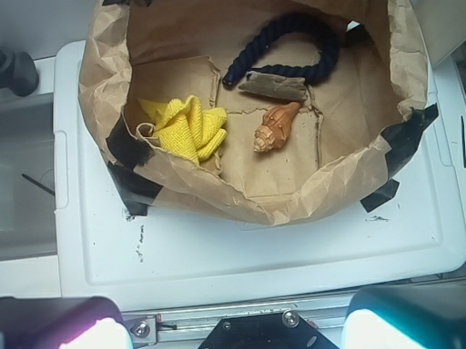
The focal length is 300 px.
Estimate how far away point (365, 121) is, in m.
0.29
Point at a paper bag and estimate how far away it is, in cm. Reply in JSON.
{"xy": [163, 50], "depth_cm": 30.0}
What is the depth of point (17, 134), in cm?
37.3
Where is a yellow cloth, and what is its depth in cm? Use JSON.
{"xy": [189, 132], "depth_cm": 26.3}
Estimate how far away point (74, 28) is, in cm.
32.2
